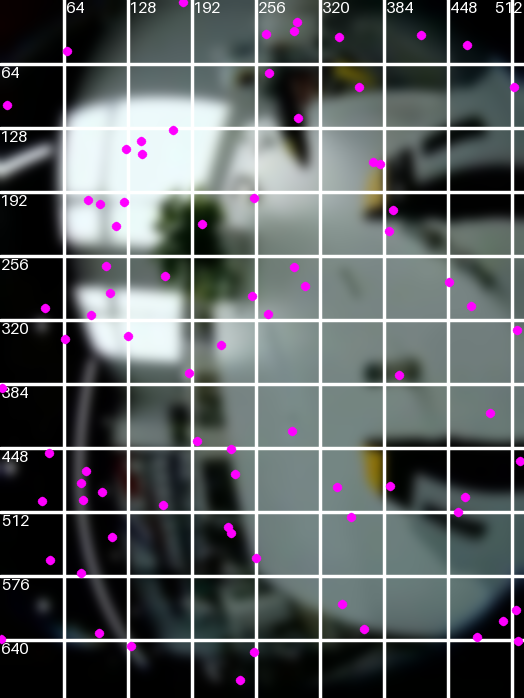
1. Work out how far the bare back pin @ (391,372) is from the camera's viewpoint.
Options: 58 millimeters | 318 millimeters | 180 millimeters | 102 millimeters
180 millimeters
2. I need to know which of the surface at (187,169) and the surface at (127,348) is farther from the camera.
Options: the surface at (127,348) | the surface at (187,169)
the surface at (127,348)
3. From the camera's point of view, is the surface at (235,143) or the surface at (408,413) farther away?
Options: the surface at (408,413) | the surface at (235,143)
the surface at (235,143)
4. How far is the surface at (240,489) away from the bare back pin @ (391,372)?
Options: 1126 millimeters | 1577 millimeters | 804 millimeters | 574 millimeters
804 millimeters
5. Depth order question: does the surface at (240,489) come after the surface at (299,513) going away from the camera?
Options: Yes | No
Yes
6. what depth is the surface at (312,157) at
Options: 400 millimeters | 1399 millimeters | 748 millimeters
400 millimeters
